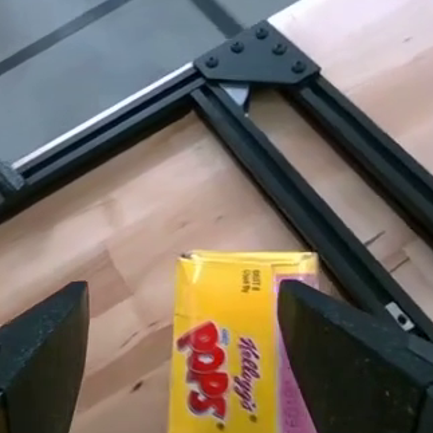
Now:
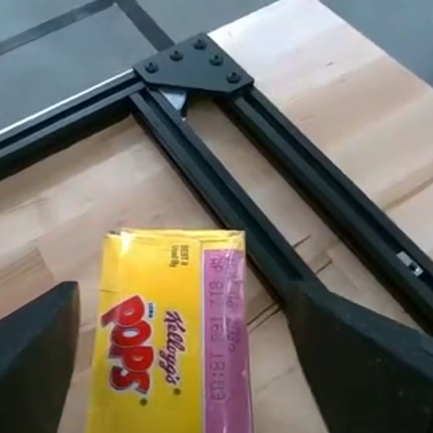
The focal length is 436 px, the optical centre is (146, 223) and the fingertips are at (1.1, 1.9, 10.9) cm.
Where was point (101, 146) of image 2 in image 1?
[163, 145]
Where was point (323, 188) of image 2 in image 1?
[397, 181]
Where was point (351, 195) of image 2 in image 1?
[429, 187]
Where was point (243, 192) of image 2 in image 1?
[310, 189]
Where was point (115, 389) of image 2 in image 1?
[193, 413]
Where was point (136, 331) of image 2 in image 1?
[210, 357]
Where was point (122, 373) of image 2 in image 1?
[199, 398]
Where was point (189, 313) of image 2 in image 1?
[263, 339]
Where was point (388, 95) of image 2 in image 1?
out of view
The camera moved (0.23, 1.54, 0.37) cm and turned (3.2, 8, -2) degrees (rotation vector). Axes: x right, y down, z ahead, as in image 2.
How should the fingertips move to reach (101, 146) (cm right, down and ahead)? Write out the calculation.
In image 1: (163, 145)
Lens distortion: small
Corrected for the turn = (163, 145) rotated by (-3.2, -8, 2) degrees = (104, 169)
Shift in y = 169 - 146 = 23 px
Pixels from centre = 169 - 223 = -54 px
Depth = (focal length · move down - pixels from centre · move ahead) / shift = (436 · 1.54 - (-54) · 0.37) / 23 = (671.44 - (-19.98)) / 23 = 691.42 / 23 = 30.1 cm
Right of the camera = (x - centre x) · depth / focal length = (101 - 146) · 30.1 / 436 = -3.1 cm
Down from the camera = (y - centre y) · depth / focal length = (146 - 223) · 30.1 / 436 = -5.3 cm
From the fingertips = (right, down, depth) - fingertips = (-3.1, -5.3, 30.1) - (1.1, 1.9, 10.9) = (-4.2, -7.2, 19.2) cm
Between the fingers? no
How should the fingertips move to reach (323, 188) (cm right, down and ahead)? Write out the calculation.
In image 1: (397, 181)
Lens distortion: small
Corrected for the turn = (397, 181) rotated by (-3.2, -8, 2) degrees = (322, 215)
Shift in y = 215 - 188 = 27 px
Pixels from centre = 215 - 223 = -8 px
Depth = (focal length · move down - pixels from centre · move ahead) / shift = (436 · 1.54 - (-8) · 0.37) / 27 = (671.44 - (-2.96)) / 27 = 674.4 / 27 = 25.0 cm
Right of the camera = (x - centre x) · depth / focal length = (323 - 146) · 25.0 / 436 = 10.1 cm
Down from the camera = (y - centre y) · depth / focal length = (188 - 223) · 25.0 / 436 = -2.0 cm
From the fingertips = (right, down, depth) - fingertips = (10.1, -2.0, 25.0) - (1.1, 1.9, 10.9) = (9.0, -3.9, 14.1) cm
Between the fingers? no
